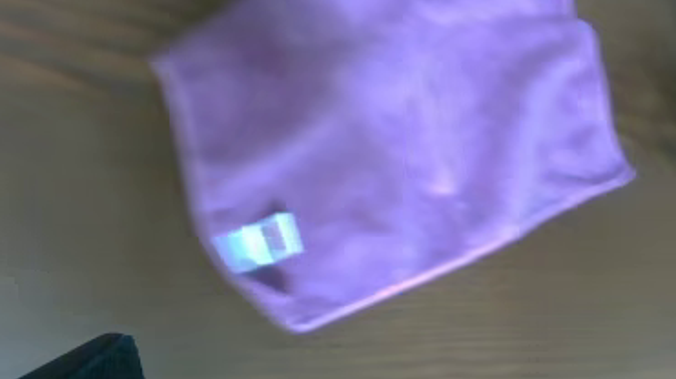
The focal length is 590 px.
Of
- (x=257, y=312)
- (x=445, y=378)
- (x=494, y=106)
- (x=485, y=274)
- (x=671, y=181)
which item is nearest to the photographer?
(x=257, y=312)

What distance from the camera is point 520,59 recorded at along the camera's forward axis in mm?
392

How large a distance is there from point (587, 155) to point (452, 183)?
120 mm

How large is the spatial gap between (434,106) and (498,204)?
0.240 ft

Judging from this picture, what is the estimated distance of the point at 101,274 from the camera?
10.93 inches

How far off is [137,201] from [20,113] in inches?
2.45

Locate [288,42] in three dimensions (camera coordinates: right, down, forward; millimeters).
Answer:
(-26, -80, 324)

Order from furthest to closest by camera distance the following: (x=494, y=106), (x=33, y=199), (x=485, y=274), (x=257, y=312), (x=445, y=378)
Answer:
(x=494, y=106) > (x=485, y=274) > (x=445, y=378) > (x=257, y=312) > (x=33, y=199)

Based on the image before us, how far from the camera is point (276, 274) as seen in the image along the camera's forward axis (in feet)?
0.988

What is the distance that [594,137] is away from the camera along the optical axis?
408mm

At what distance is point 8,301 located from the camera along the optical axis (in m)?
0.263

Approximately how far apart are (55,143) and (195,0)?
0.331 feet

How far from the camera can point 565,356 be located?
14.32 inches

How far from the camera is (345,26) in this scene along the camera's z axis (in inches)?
13.30

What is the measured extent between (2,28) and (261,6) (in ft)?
0.395

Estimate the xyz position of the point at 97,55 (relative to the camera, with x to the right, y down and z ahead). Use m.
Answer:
(-0.114, -0.064, 0.294)

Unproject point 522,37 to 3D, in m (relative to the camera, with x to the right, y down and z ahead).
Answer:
(0.128, -0.105, 0.393)

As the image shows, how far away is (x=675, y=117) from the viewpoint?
1.475 ft

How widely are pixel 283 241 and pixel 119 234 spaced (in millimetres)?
75

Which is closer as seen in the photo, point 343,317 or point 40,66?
point 40,66

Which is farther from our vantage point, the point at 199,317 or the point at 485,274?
the point at 485,274

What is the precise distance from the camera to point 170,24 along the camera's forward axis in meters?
0.309

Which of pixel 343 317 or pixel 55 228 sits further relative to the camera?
pixel 343 317
